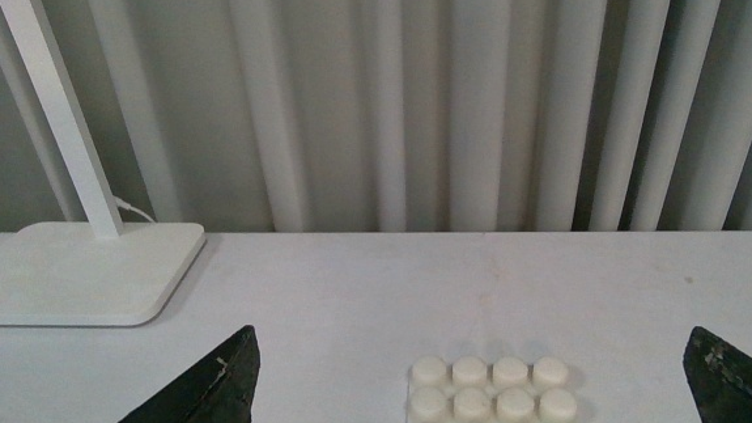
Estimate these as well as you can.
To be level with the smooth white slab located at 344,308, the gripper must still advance 30.8 centimetres.
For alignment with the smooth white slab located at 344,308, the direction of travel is left.
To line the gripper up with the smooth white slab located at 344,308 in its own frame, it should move 7.9 centimetres to the left and 24.6 centimetres down.
